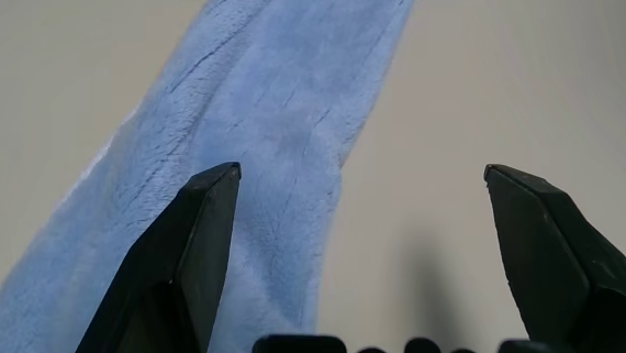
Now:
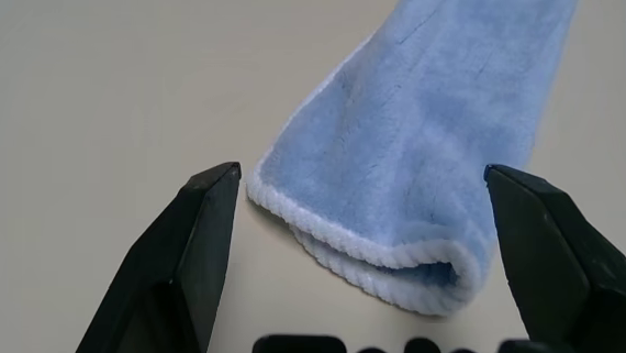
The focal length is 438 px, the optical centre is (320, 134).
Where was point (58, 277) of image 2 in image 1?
out of view
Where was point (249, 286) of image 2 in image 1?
hidden
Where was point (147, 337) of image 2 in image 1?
on the gripper
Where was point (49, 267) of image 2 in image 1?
out of view
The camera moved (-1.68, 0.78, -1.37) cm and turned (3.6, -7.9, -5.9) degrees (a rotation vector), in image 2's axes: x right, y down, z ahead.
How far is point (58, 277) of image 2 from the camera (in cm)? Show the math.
Match in image 1: out of view, so can't triangulate
Depth ≈ 16.7 cm
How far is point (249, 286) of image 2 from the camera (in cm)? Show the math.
Match in image 1: hidden, so can't triangulate
Depth ≈ 16.3 cm
